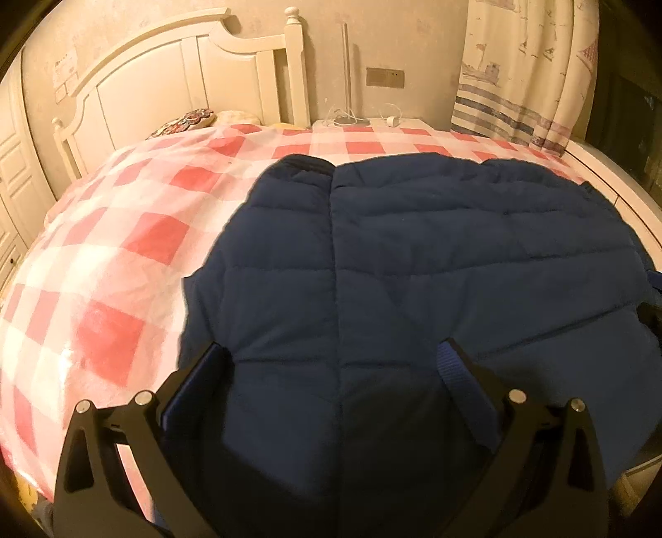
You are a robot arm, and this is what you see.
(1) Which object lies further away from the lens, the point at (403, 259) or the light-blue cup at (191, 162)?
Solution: I can't answer that: there isn't a light-blue cup in the photo.
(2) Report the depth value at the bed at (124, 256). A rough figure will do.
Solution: Close to 169 millimeters.
